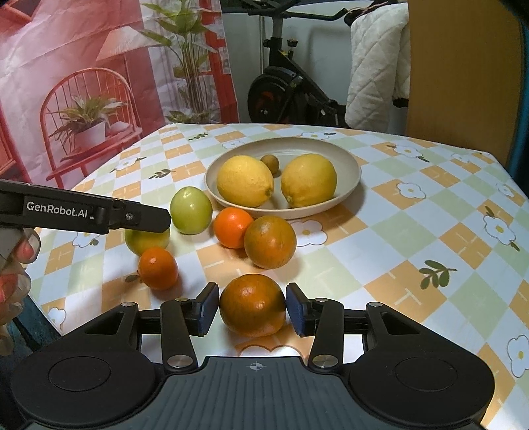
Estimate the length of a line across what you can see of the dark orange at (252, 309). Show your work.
Real size ≈ 3.6 cm
Edge pixels: (252, 273), (252, 337)
Size in the image = 337 - 273 = 64 px
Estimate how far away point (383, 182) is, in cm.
29.4
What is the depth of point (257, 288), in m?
0.130
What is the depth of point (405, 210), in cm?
24.5
